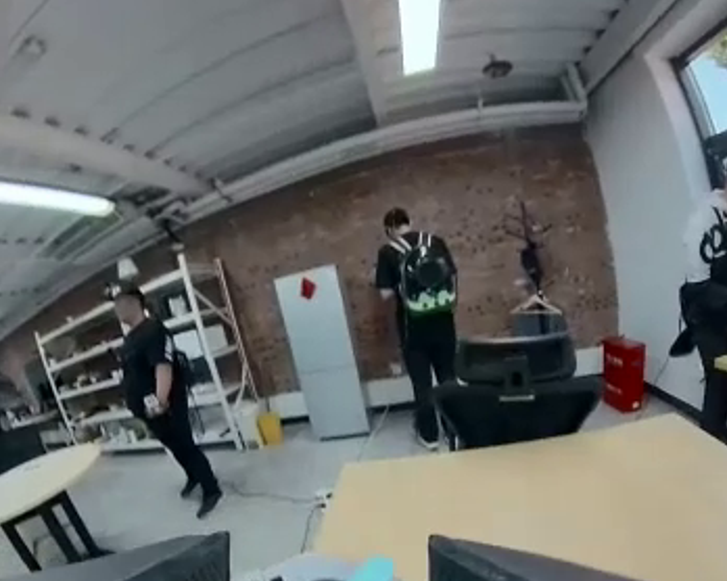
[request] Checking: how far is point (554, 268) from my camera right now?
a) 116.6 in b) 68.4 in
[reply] a
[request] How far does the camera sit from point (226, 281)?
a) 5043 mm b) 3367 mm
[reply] b
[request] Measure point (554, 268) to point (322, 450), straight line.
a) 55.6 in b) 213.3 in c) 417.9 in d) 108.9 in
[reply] d
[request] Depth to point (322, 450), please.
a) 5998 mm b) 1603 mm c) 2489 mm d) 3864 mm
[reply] c
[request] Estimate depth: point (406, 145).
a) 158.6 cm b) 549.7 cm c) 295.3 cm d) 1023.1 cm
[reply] c
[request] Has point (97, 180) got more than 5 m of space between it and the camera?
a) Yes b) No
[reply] b
